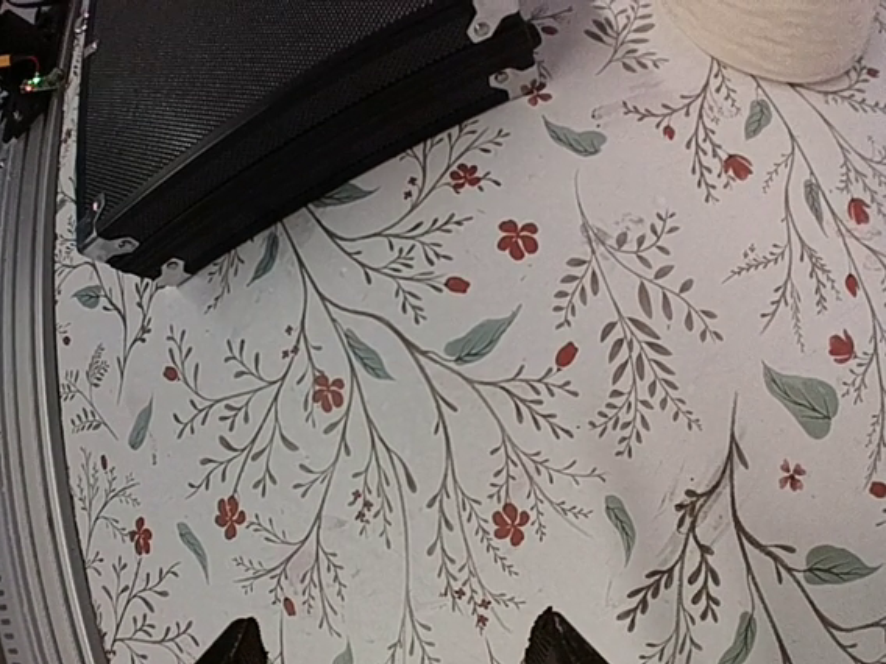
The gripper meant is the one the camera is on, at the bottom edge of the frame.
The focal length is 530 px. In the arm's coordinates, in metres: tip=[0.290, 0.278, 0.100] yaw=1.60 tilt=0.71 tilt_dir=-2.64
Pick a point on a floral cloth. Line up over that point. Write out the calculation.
Floral cloth: pixel (562, 362)
Where the gripper would land: (492, 558)
Error right in the picture ≈ 0.028 m
Error up in the picture ≈ 0.068 m
Picture right, in the arm's axes = (cos(yaw), sin(yaw)) = (cos(1.60), sin(1.60)) = (-0.029, 1.000)
Picture up, in the arm's axes = (-sin(yaw), cos(yaw)) = (-1.000, -0.029)
Move = error right × picture right + error up × picture up = 0.028 × (-0.029, 1.000) + 0.068 × (-1.000, -0.029) = (-0.069, 0.026) m
New position = tip + move = (0.290, 0.278) + (-0.069, 0.026) = (0.221, 0.304) m
Distance to move = √((-0.069)² + 0.026²) = 0.074 m
Already lined up (within 0.02 m)? 0.074 ≥ 0.02, so no
